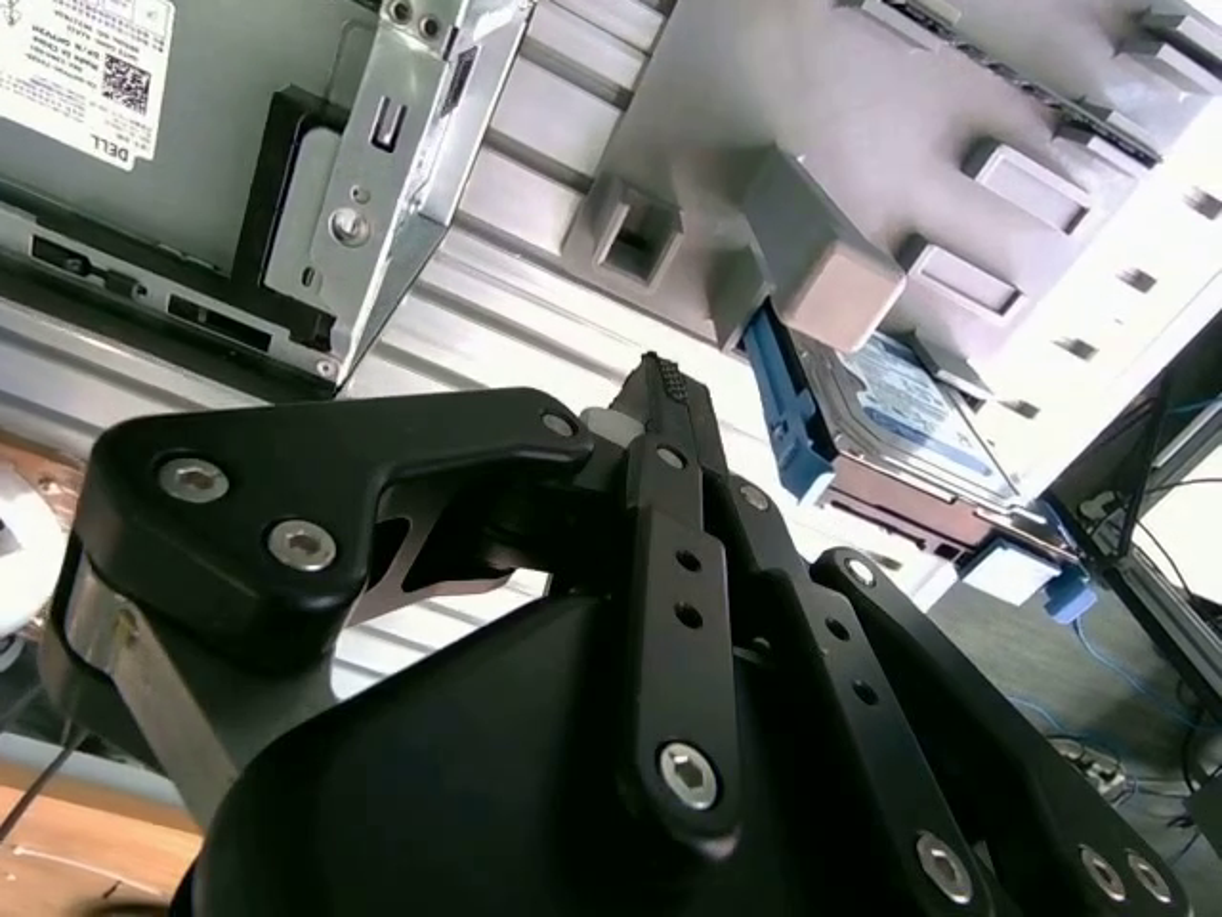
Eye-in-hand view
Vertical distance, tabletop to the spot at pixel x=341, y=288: 6.5 inches.
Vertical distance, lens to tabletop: 13.5 inches.
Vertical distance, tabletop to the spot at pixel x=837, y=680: 11.4 inches.
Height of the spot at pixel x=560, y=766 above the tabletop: 12.0 inches.
